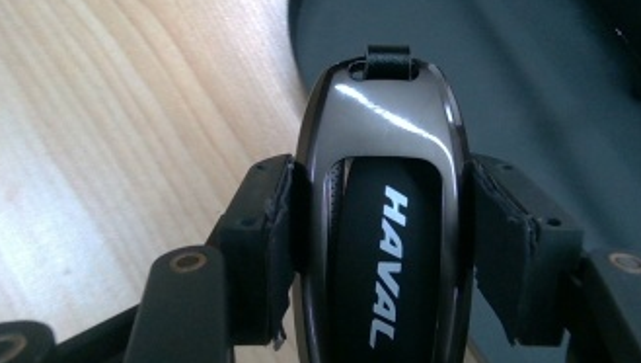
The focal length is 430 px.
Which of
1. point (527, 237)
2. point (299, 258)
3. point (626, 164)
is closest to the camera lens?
point (527, 237)

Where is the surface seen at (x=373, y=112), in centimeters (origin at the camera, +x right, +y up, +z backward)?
(1.1, 1.5, -9.0)

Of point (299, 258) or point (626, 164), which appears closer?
point (299, 258)

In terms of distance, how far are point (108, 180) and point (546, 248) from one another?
0.189m

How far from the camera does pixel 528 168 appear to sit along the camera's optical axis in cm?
19.5

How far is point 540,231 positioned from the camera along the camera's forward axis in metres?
0.067

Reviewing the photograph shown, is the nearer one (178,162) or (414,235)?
(414,235)

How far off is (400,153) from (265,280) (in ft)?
0.122

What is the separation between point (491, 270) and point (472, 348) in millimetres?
127

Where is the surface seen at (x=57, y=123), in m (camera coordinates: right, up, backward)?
(-0.123, 0.027, -0.203)

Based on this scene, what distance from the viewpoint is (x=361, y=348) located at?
8.8 cm

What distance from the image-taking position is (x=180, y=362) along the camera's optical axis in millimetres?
51

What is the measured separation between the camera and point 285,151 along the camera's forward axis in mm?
200

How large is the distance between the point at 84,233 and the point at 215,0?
0.410 feet

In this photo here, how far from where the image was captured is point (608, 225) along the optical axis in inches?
7.52

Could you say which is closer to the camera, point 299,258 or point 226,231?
point 226,231

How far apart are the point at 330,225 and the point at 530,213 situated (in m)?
0.039

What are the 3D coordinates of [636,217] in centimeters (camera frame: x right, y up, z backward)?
(14.9, -1.7, -19.1)

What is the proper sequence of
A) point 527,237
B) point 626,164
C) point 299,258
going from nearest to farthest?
point 527,237
point 299,258
point 626,164

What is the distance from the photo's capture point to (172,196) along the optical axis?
199 mm

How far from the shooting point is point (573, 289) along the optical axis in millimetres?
67

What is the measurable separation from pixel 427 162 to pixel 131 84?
167 millimetres

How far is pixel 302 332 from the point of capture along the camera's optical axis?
0.304 ft
